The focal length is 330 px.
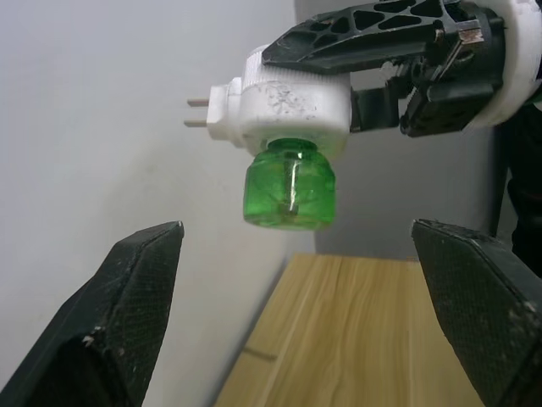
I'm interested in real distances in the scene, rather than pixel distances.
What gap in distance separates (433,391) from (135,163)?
1.141 ft

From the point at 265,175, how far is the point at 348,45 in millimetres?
56

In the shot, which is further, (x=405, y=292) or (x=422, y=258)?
(x=405, y=292)

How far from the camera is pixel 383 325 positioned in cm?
41.8

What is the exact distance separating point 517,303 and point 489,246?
0.02m

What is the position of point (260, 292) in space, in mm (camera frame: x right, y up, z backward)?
(-14, -137, -510)

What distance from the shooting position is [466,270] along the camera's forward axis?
75 mm

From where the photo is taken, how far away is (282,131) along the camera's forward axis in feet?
0.41

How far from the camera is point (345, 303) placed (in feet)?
1.56

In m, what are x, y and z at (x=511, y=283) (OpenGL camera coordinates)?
(0.047, -0.015, -0.063)

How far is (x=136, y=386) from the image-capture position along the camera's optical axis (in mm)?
67

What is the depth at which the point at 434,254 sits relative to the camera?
0.09m

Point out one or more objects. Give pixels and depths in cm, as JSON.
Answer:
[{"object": "green liquid bottle", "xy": [289, 188], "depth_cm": 12.6}, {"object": "white mosquito repellent heater", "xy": [284, 99], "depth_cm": 12.3}]

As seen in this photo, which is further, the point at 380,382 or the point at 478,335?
the point at 380,382

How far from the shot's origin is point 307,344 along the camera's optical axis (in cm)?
41.5

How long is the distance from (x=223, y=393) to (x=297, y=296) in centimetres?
18.6

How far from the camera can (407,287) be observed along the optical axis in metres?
0.48

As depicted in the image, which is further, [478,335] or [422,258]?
[422,258]
